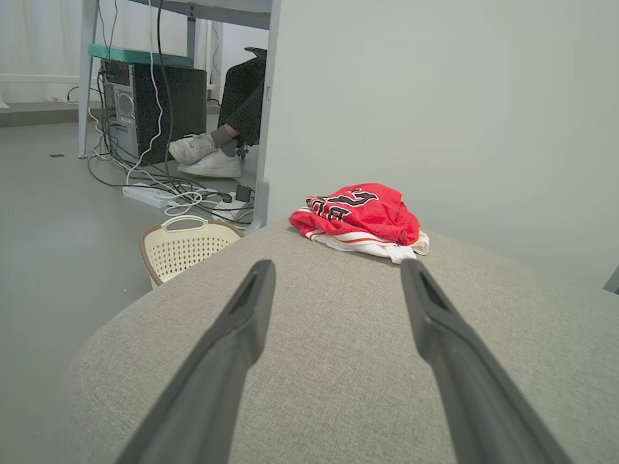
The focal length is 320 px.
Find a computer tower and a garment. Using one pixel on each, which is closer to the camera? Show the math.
Computer tower: pixel (131, 110), depth: about 131.4 cm
Garment: pixel (358, 220), depth: about 41.6 cm
Compare the depths: 41.6 < 131.4
Answer: garment
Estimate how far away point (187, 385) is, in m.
0.061
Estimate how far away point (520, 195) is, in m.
0.738
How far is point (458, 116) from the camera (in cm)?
73.4
